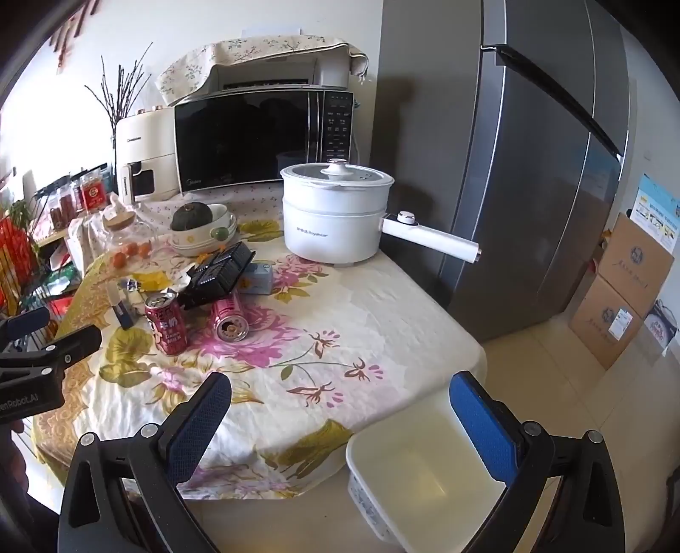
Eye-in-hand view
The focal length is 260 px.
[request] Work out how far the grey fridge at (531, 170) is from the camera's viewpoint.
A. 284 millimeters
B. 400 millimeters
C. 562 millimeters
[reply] B.
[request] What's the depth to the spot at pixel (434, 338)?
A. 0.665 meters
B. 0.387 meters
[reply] B.
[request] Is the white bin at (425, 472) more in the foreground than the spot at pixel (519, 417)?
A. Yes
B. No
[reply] A.
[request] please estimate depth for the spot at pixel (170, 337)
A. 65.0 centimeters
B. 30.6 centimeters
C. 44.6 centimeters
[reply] B.
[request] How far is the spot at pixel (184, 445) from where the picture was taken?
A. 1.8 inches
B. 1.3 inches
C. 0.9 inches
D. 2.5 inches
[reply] D.
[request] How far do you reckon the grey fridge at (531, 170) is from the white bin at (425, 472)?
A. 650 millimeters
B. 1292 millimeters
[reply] A.
